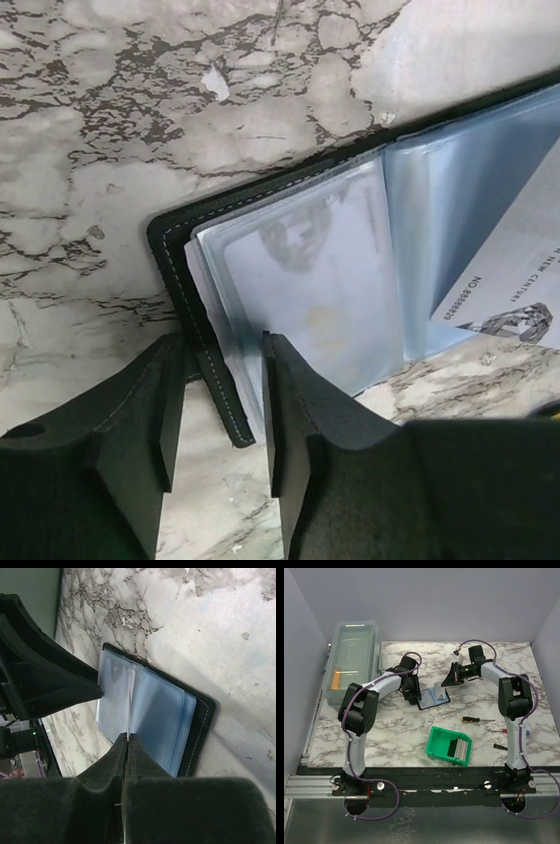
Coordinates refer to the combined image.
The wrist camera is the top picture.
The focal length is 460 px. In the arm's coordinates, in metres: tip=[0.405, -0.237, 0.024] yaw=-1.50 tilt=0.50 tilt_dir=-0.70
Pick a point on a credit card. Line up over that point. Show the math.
Credit card: at (554, 251)
Where the gripper would land: (222, 342)
Offset right in the image ≈ 0.102 m
Offset up in the image ≈ 0.029 m
Image right, in the arm's axes = (cos(yaw), sin(yaw)) = (cos(-1.50), sin(-1.50)) = (0.071, -0.997)
Image up, in the arm's axes = (-sin(yaw), cos(yaw)) = (0.997, 0.071)
Move = offset right × image right + offset up × image up = 0.102 × (0.071, -0.997) + 0.029 × (0.997, 0.071) = (0.036, -0.100) m
Target = tip + move = (0.405, -0.237) + (0.036, -0.100) = (0.441, -0.337) m
Length of the move = √(0.036² + (-0.100)²) = 0.106 m
Lined up before moving (within 0.02 m)? 0.106 ≥ 0.02, so no
